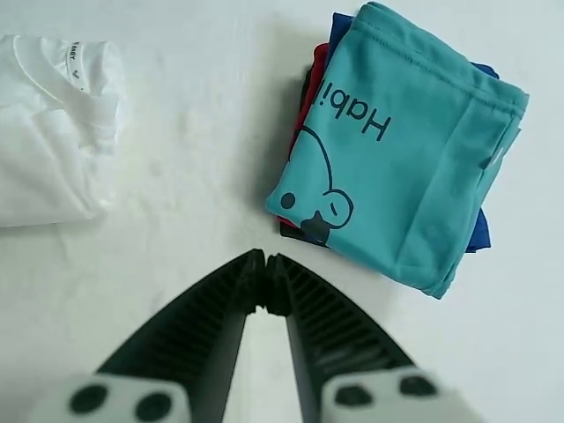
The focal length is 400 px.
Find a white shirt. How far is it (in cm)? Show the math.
Position in the image: (48, 132)
Endpoints: (61, 40), (61, 222)
Span in pixels = 222 - 40 = 182 px
True span ≈ 13.7 cm
Distance = focal length * true span / span in pixels = 400 * 13.7 / 182 = 30.1 cm
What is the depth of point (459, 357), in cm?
34.9
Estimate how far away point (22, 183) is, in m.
0.28
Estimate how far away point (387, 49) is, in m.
0.28
